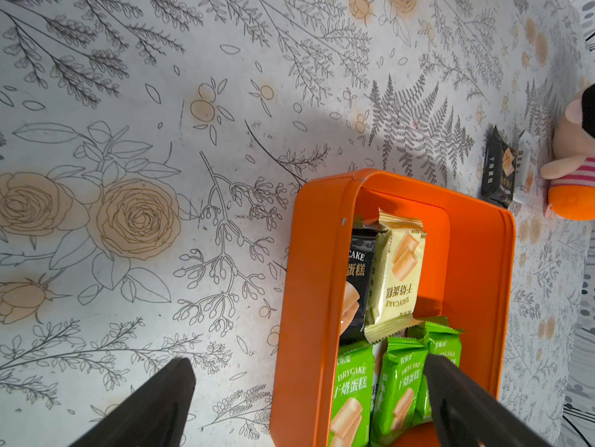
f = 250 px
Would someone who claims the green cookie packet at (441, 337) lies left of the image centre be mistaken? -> yes
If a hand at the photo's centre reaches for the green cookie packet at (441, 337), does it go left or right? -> right
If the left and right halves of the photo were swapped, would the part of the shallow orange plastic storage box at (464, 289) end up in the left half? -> yes
